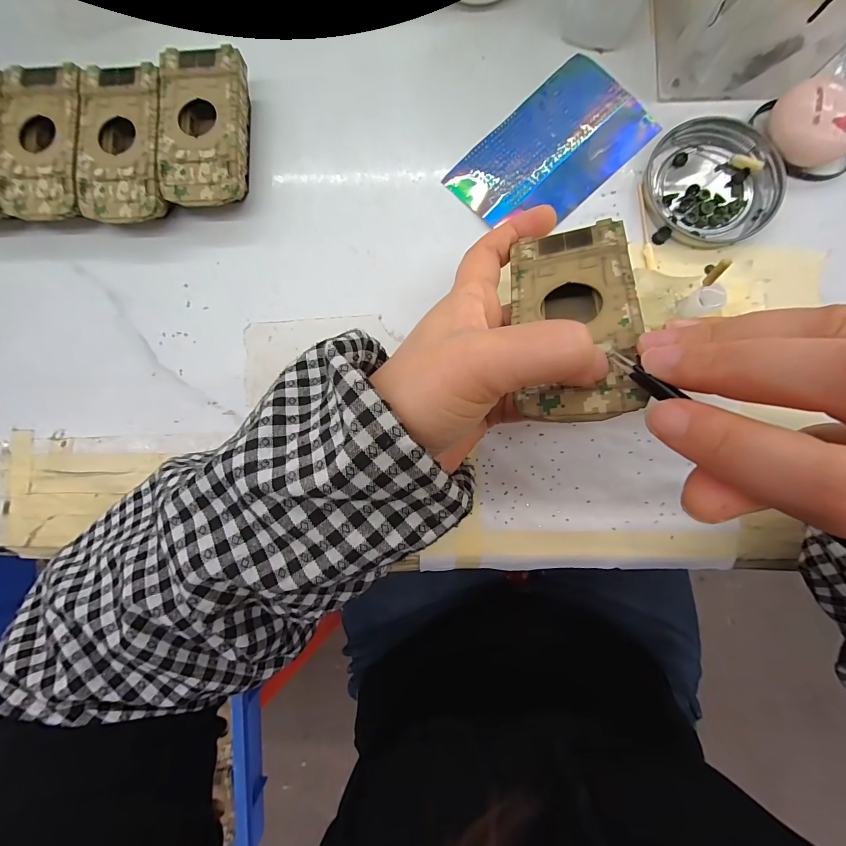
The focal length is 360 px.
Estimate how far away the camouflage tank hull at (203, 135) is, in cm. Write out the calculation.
Endpoints: (203, 49), (203, 207)
True size ≈ 10.2 cm
Size in the image = 207 - 49 = 158 px
Depth = focal length · true size / size in the image = 360 · 10.2 / 158 = 23.2 cm
